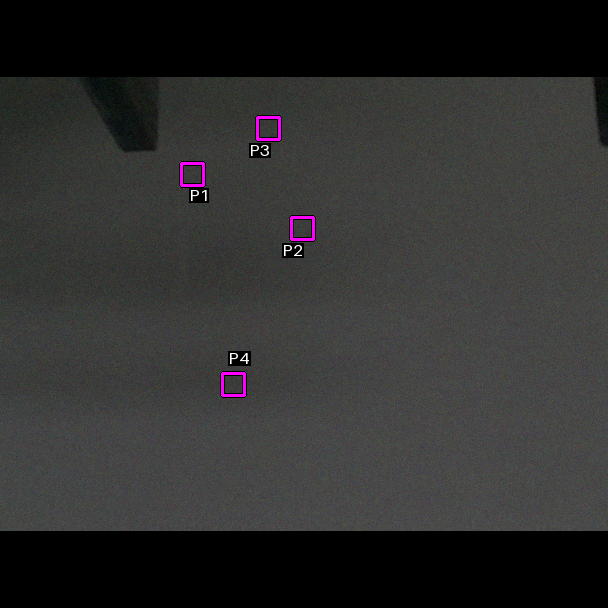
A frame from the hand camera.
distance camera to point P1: 0.611 m
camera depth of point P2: 0.592 m
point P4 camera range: 0.550 m
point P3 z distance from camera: 0.623 m
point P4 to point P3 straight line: 0.215 m
